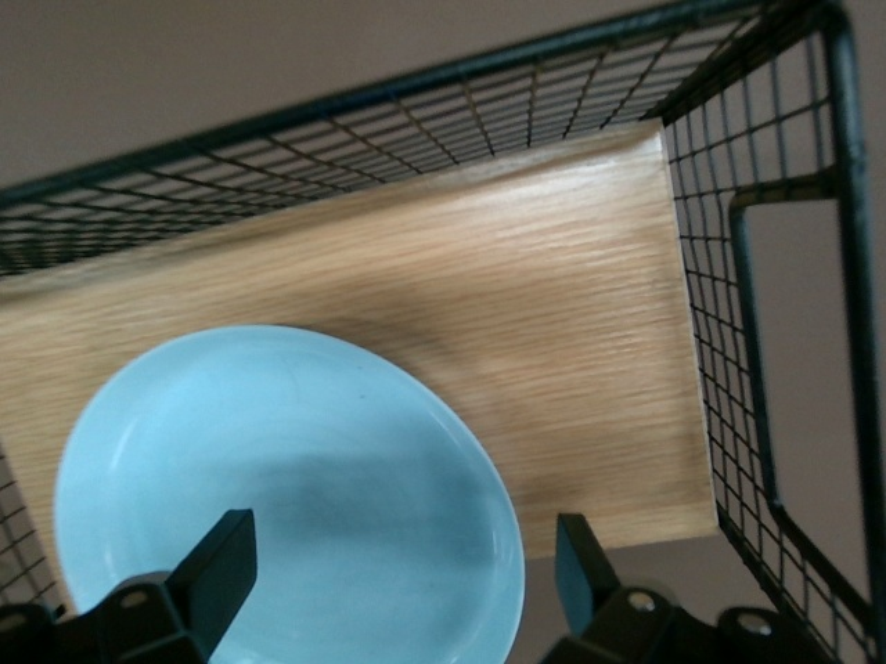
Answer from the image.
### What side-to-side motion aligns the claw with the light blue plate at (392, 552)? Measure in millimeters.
10 millimeters left

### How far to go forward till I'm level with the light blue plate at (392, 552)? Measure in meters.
~0.044 meters

